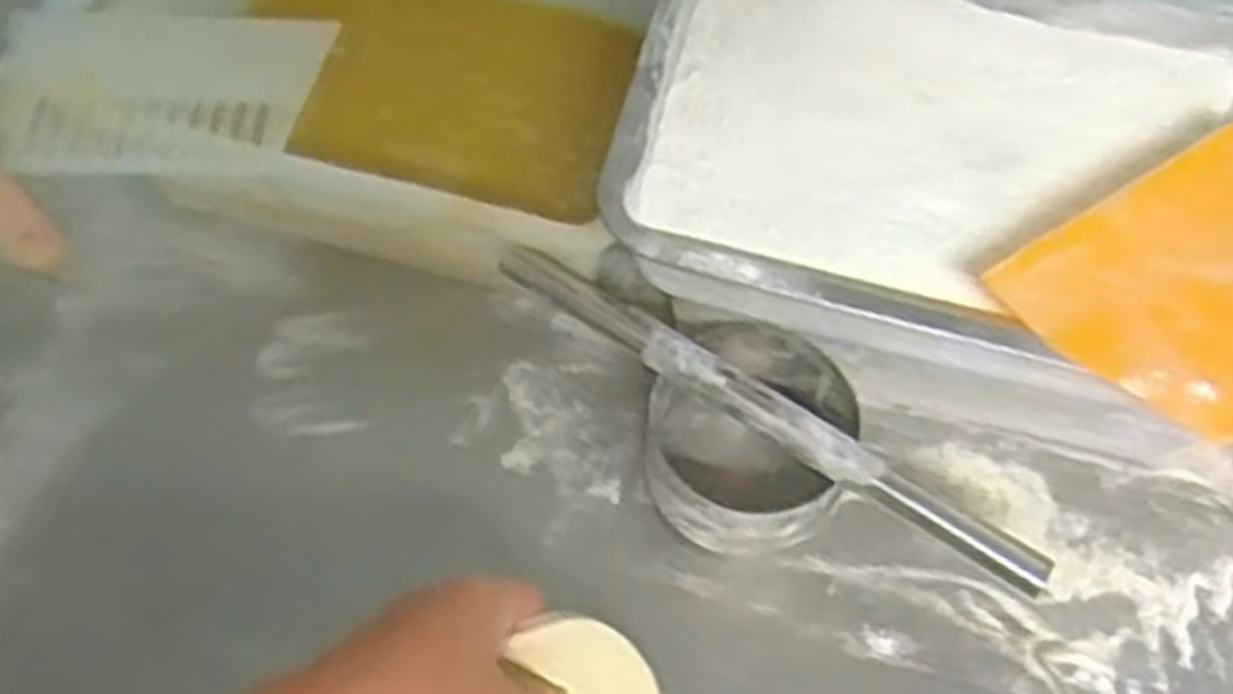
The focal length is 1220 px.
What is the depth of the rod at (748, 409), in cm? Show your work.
Edge pixels: (506, 251), (1047, 584)
Actual span parallel to the image plane ≈ 31.4 cm
Span in pixels = √((1047 − 506)² + (584 − 251)²) = 635 px
Distance = focal length × actual span / span in pixels = 1220 × 31.4 / 635 = 60.3 cm
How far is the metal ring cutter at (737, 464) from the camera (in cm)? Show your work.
Edge pixels: (743, 320), (743, 555)
Actual span parallel to the image plane ≈ 12.4 cm
Span in pixels = 555 − 320 = 235 px
Distance = focal length × actual span / span in pixels = 1220 × 12.4 / 235 = 64.4 cm
